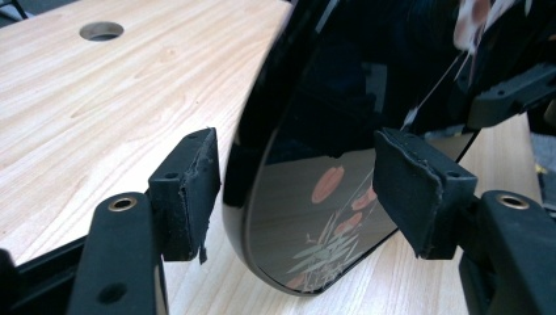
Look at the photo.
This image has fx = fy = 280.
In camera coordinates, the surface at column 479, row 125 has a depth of 0.156m.
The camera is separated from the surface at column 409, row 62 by 0.110m.
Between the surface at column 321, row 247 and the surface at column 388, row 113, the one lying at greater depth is the surface at column 321, row 247.
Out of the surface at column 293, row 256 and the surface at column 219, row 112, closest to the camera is the surface at column 293, row 256.
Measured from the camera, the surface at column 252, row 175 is 0.082m away.
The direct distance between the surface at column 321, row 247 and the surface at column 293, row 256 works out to 0.022m.
